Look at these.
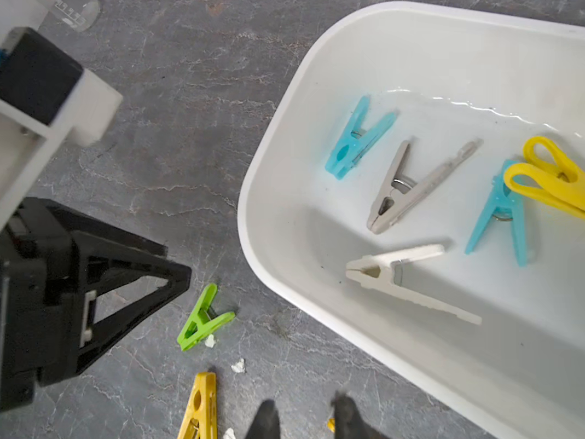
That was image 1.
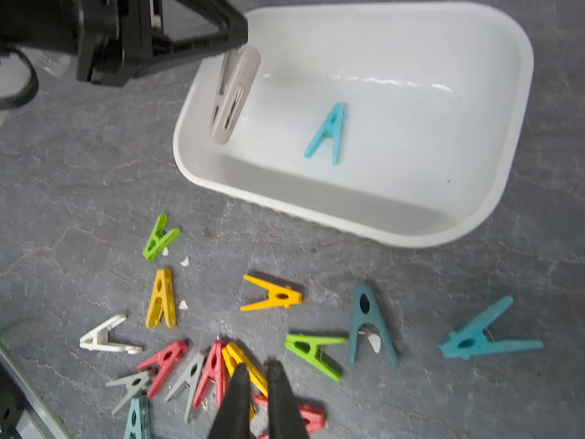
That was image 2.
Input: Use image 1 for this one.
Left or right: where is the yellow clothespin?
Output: right
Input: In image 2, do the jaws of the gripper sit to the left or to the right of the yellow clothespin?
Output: right
